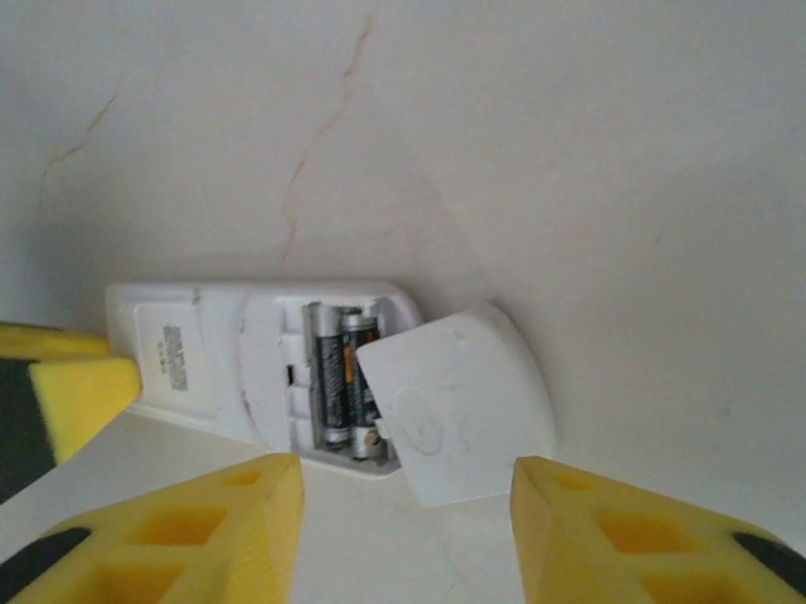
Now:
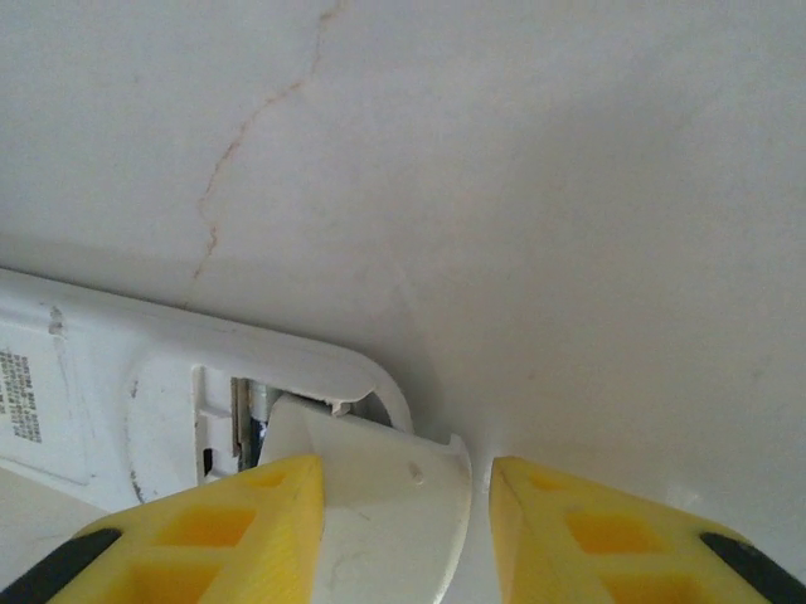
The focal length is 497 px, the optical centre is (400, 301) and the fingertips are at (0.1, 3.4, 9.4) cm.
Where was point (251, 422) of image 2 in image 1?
[316, 340]
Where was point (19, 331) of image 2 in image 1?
[175, 309]
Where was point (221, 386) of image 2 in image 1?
[295, 314]
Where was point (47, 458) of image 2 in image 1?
[191, 402]
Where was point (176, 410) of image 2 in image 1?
[269, 337]
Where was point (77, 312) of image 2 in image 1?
[208, 286]
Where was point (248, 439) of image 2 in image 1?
[316, 354]
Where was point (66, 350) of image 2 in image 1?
[202, 315]
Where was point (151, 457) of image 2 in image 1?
[255, 378]
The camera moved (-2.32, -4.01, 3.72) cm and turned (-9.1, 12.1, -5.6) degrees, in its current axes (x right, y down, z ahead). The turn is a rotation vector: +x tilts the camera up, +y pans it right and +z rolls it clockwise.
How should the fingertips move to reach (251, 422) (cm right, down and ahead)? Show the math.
In image 1: (316, 340)
Lens distortion: small
With the camera's turn undone = (316, 340) rotated by (9.1, -12.1, 5.6) degrees = (202, 246)
Parallax in y = 246 - 422 = -176 px
Pixels from centre = 246 - 301 = -55 px
Depth = (focal length * move down - pixels from centre * move ahead) / parallax = (497 * (-4.01) - (-55) * 3.72) / (-176) = (-1992.97 - (-204.6)) / (-176) = -1788.37 / (-176) = 10.2 cm
Right of the camera = (x - centre x) * depth / focal length = (251 - 400) * 10.2 / 497 = -3.1 cm
Down from the camera = (y - centre y) * depth / focal length = (422 - 301) * 10.2 / 497 = 2.5 cm
Offset = (right, down, depth) - fingertips = (-3.1, 2.5, 10.2) - (0.1, 3.4, 9.4) = (-3.2, -0.9, 0.8) cm
If I closed now, would that point be between the fingertips? maybe
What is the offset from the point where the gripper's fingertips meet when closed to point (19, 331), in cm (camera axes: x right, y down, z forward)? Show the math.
In image 1: (175, 309)
Lens distortion: small
With the camera's turn undone = (175, 309) rotated by (9.1, -12.1, 5.6) degrees = (33, 194)
Parallax in y = 194 - 331 = -137 px
Pixels from centre = 194 - 301 = -107 px
Depth = (focal length * move down - pixels from centre * move ahead) / parallax = (497 * (-4.01) - (-107) * 3.72) / (-137) = (-1992.97 - (-398.04)) / (-137) = -1594.93 / (-137) = 11.6 cm
Right of the camera = (x - centre x) * depth / focal length = (19 - 400) * 11.6 / 497 = -8.9 cm
Down from the camera = (y - centre y) * depth / focal length = (331 - 301) * 11.6 / 497 = 0.7 cm
Offset = (right, down, depth) - fingertips = (-8.9, 0.7, 11.6) - (0.1, 3.4, 9.4) = (-9.0, -2.7, 2.2) cm
If I closed now, would that point be between the fingertips? no
